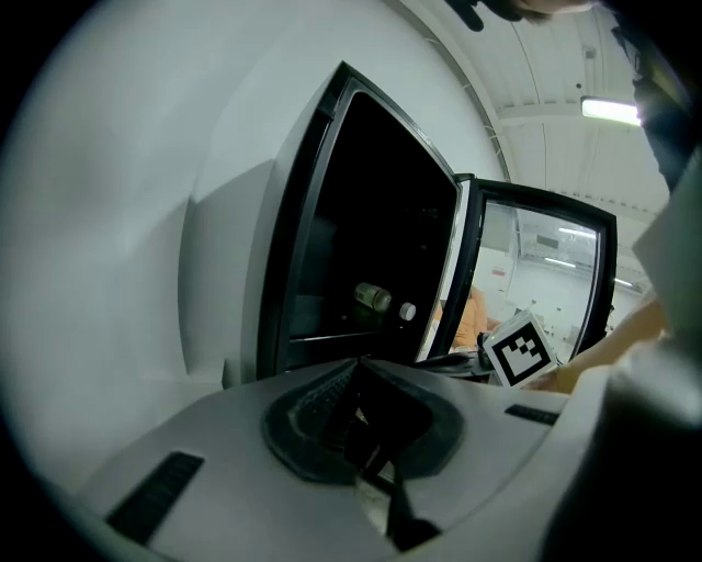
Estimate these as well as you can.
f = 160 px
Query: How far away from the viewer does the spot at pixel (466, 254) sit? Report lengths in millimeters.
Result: 316 mm
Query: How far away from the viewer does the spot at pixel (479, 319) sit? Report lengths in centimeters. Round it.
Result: 140 cm
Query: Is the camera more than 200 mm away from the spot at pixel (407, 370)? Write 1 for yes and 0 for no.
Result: 0
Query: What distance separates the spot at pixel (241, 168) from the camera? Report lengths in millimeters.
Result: 350 mm
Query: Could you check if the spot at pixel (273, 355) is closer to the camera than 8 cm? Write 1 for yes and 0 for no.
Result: 0
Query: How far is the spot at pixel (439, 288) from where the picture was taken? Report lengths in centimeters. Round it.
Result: 37 cm
